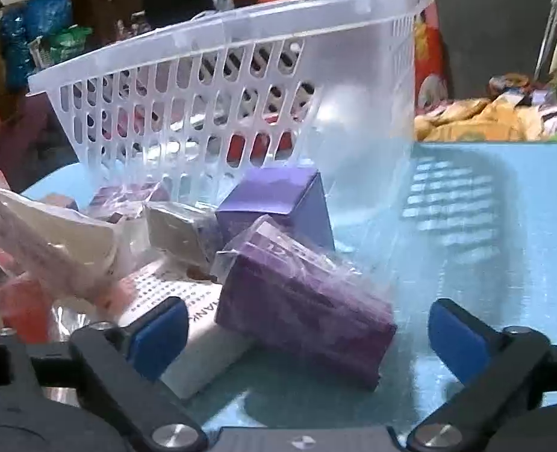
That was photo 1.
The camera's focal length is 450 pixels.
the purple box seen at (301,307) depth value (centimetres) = 15.2
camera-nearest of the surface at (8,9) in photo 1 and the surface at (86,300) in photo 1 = surface at (86,300) in photo 1
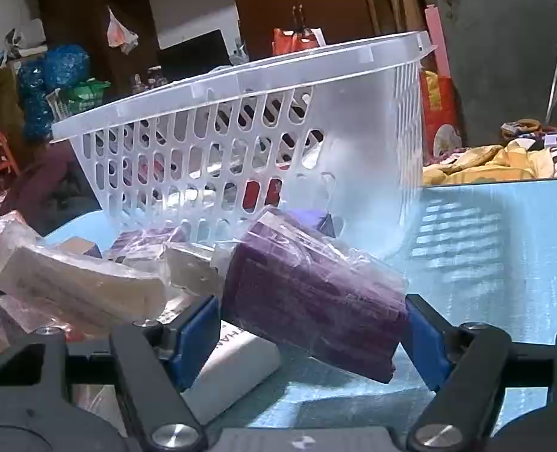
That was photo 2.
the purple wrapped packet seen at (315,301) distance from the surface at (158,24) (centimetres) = 375.4
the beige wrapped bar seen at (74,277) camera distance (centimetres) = 16.6
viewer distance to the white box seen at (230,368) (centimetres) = 18.4
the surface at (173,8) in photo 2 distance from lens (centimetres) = 320.9
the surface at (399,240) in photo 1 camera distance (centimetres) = 24.3
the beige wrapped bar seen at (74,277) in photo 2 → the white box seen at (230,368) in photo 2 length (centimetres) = 7.5
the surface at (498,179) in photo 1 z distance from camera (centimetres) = 27.4
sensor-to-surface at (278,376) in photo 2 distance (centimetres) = 20.0
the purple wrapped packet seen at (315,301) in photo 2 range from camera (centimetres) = 12.6
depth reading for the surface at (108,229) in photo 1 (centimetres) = 19.9
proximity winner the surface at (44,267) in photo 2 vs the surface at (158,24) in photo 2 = surface at (44,267) in photo 2
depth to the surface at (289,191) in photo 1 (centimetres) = 20.0
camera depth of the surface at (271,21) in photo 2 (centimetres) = 236.8
